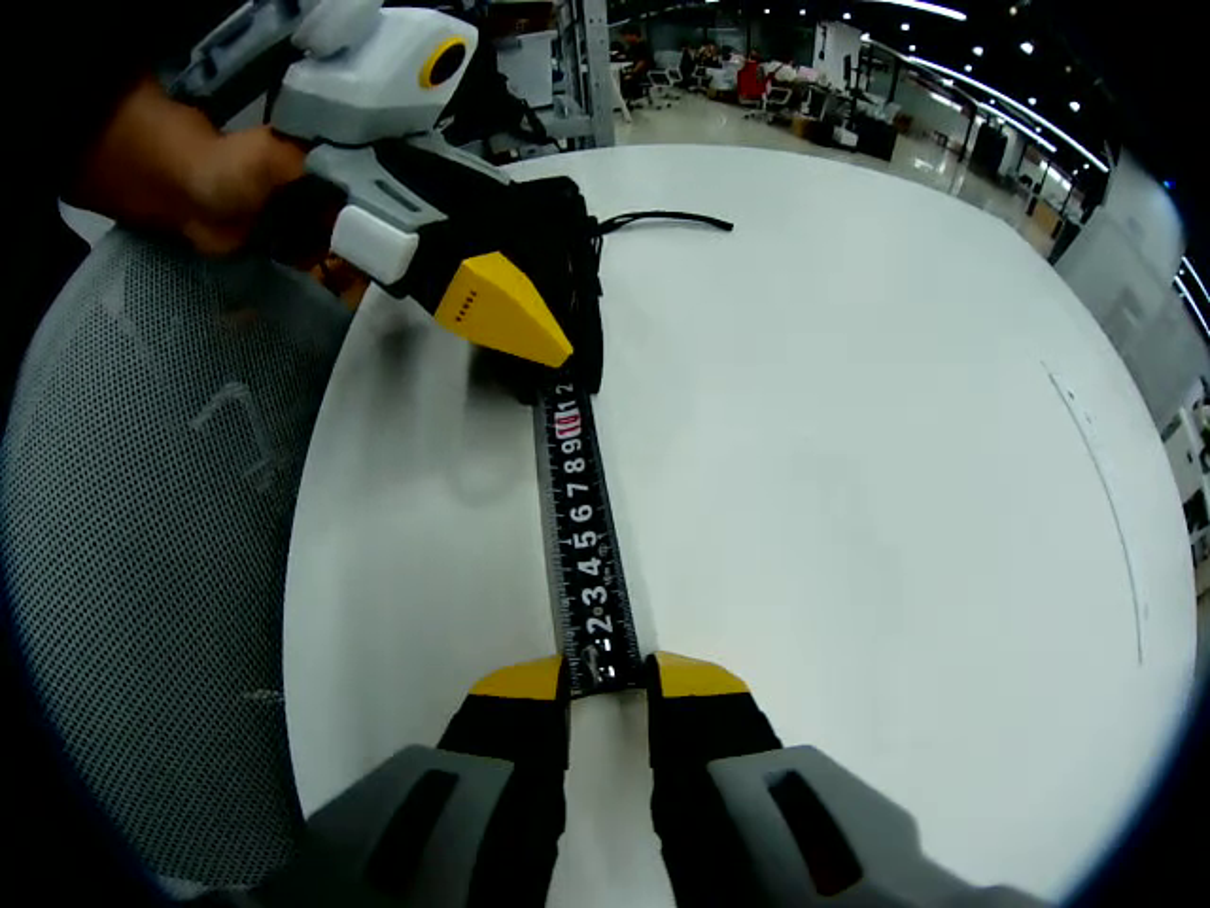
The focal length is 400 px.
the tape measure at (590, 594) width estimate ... 2.4 centimetres
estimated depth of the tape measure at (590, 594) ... 12.2 centimetres
